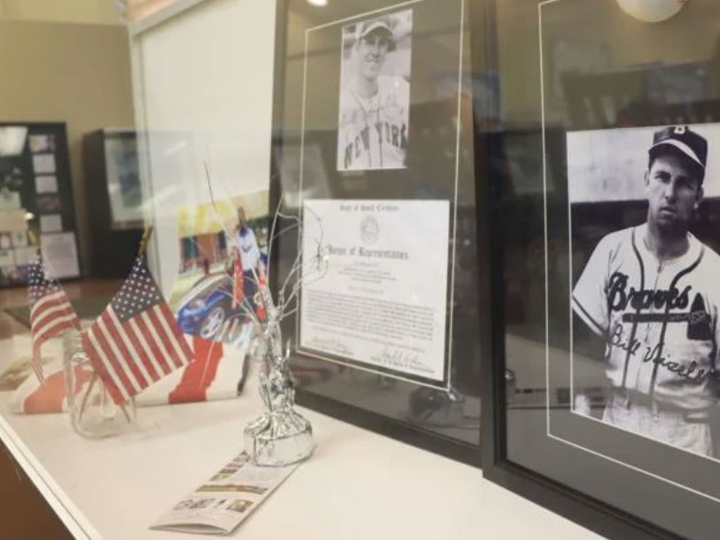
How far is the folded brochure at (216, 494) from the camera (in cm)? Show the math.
Opposite edges: (150, 527), (298, 464)
Real size ≈ 17.2 cm
Size in the image = √((298 - 150)² + (527 - 464)²) = 161 px
Focal length ≈ 730 px
Depth = focal length × real size / size in the image = 730 × 17.2 / 161 = 78.0 cm
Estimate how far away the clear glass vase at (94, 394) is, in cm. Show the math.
Opposite edges: (66, 334), (119, 434)
Real size ≈ 16.3 cm
Size in the image = √((119 - 66)² + (434 - 334)²) = 113 px
Depth = focal length × real size / size in the image = 730 × 16.3 / 113 = 105.3 cm
